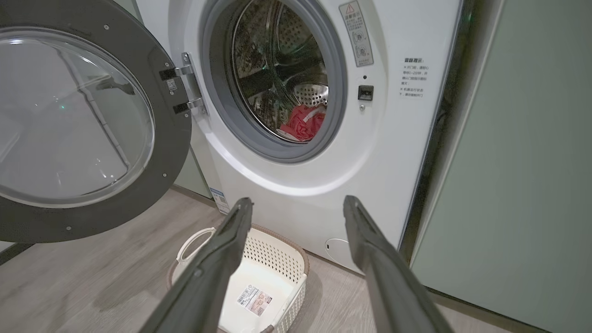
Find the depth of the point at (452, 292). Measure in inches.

Maybe 18 in.

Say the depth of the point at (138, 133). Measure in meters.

The camera is 0.47 m from the point at (138, 133).

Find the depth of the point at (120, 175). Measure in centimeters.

The camera is 46 cm from the point at (120, 175).

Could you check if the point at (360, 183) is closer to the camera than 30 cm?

no

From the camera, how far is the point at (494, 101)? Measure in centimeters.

Maybe 26 cm.

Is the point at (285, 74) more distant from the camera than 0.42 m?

yes

